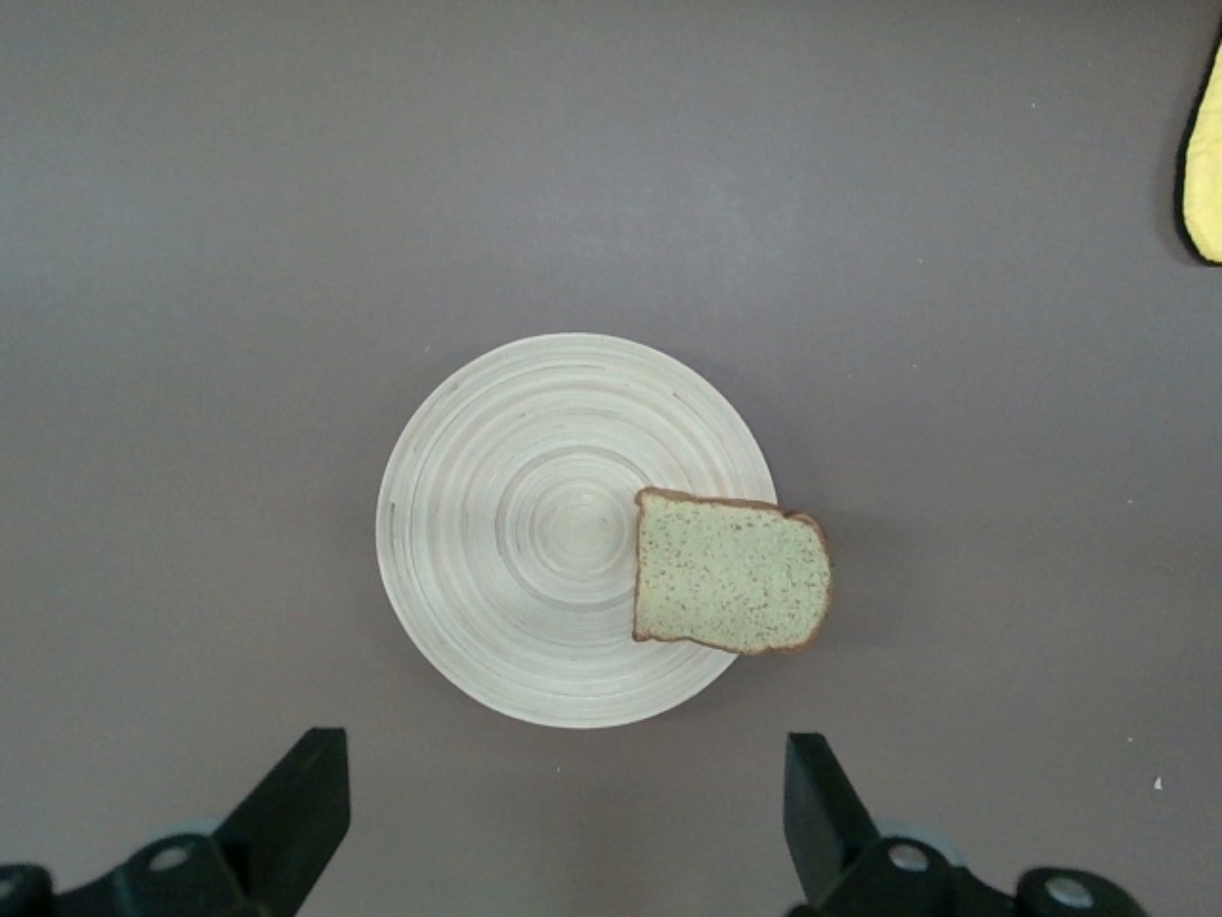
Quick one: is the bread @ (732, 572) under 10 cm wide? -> no
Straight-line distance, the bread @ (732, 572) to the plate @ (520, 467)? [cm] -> 17.7
